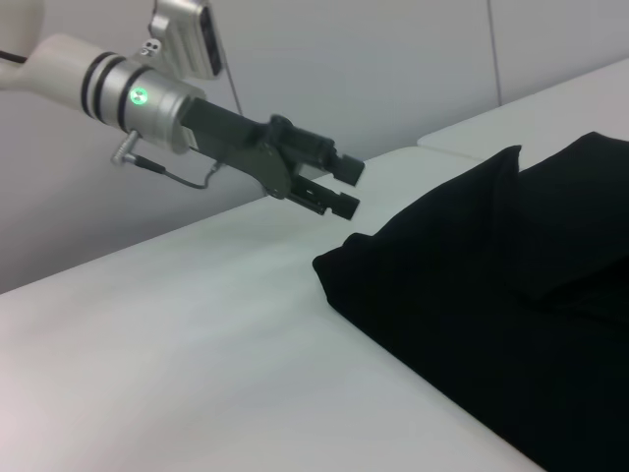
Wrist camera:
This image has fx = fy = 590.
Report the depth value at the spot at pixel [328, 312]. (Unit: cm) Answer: 46.4
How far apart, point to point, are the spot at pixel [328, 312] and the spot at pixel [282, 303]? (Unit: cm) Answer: 5.1
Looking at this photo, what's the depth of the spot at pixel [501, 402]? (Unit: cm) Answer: 32.7
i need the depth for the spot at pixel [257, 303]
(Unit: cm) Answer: 50.8
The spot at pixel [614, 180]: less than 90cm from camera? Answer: Yes.
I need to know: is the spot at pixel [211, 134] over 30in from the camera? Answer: No.
